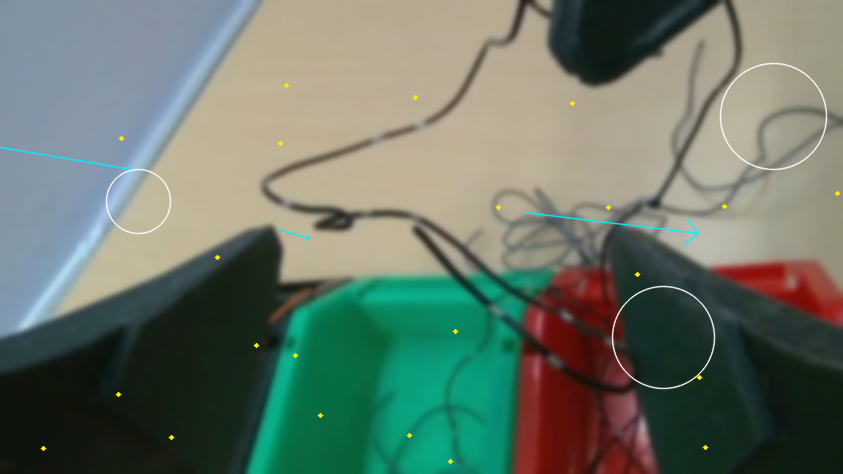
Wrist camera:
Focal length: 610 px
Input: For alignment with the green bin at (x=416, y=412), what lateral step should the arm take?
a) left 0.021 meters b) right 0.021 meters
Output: a
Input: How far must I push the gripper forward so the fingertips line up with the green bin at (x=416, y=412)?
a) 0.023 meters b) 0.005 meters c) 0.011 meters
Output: a
